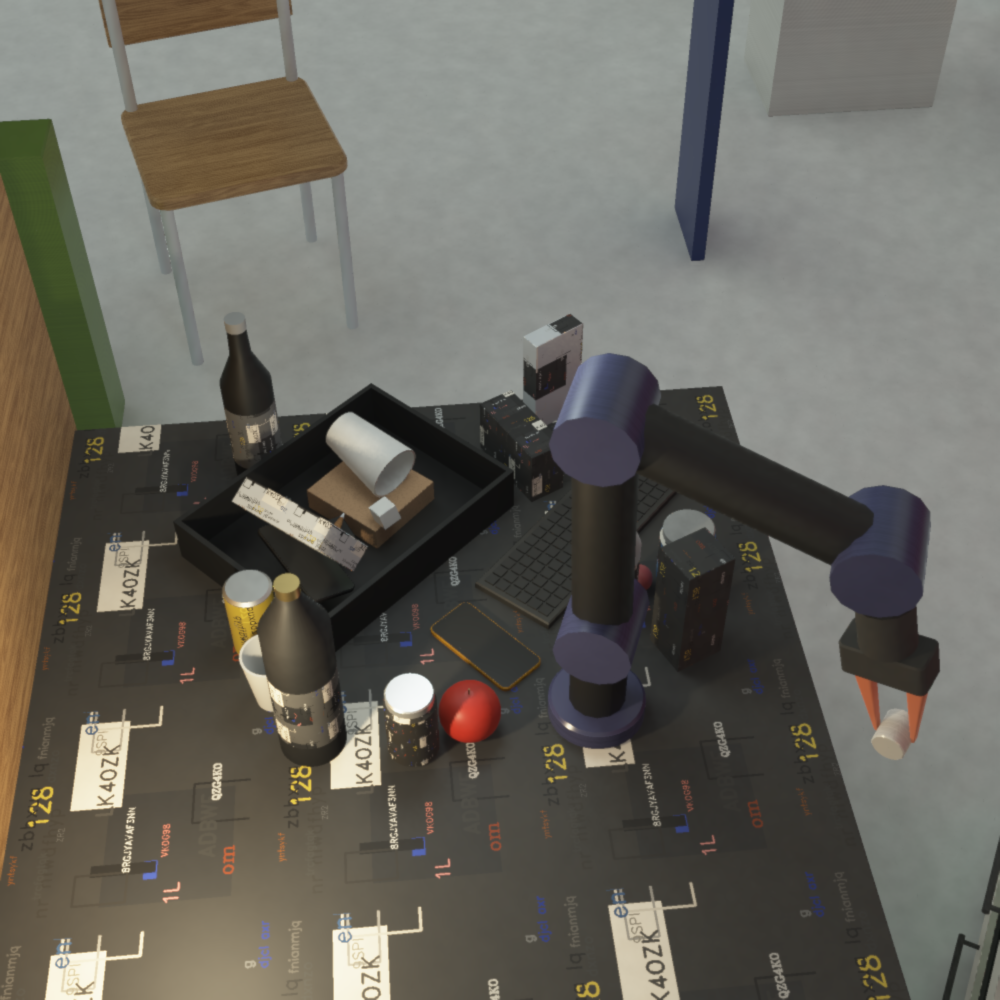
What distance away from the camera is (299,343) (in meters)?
3.426

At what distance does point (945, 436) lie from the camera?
3183 millimetres

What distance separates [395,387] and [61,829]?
1692mm

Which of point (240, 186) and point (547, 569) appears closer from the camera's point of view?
point (547, 569)

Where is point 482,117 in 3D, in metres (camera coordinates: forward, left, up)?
(4.133, 0.050, 1.103)

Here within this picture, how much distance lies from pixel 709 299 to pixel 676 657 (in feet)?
5.794

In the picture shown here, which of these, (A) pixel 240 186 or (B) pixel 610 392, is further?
(A) pixel 240 186

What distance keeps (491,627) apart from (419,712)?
261 mm

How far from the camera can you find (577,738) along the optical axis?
1856 mm

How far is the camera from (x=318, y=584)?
6.509 ft

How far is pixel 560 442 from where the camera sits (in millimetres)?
1507

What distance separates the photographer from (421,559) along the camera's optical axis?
2.040 metres

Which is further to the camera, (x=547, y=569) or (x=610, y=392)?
(x=547, y=569)

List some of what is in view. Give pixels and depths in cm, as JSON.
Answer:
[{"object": "block", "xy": [384, 512], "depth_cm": 206.5}, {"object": "box", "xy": [520, 444], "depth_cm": 213.4}]

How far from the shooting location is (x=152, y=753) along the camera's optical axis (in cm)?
186.8

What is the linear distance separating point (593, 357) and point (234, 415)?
0.742 m

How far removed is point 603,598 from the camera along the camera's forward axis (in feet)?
5.541

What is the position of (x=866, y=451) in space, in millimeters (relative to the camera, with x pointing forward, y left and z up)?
(3151, -806, 107)
